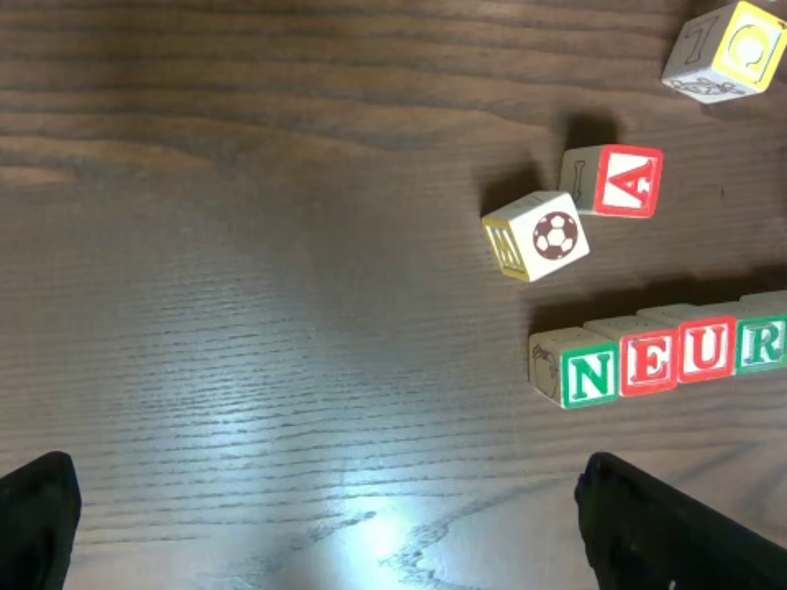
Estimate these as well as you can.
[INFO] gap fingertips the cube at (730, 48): 261 mm.
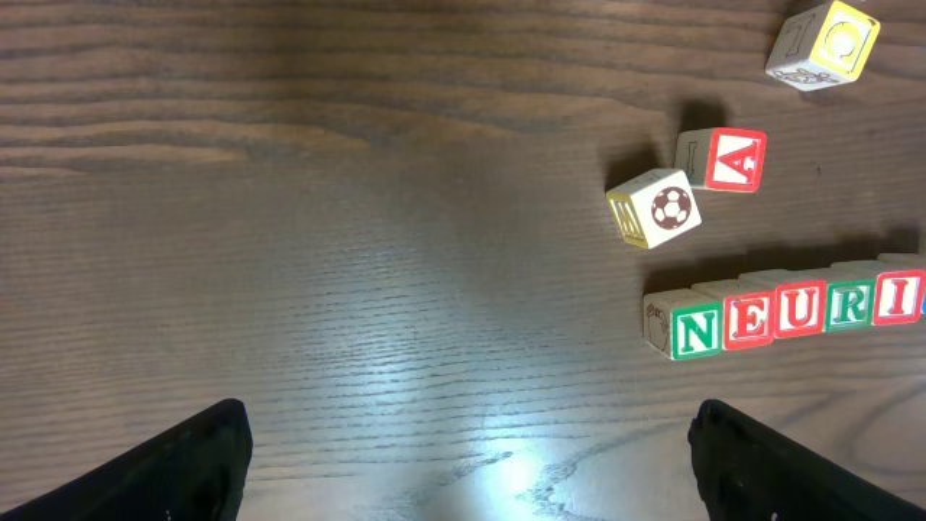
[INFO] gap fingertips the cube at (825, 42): 261 mm.
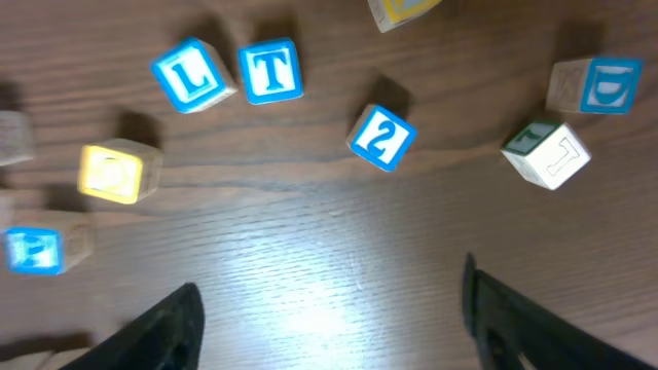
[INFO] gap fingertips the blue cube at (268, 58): 135 mm.
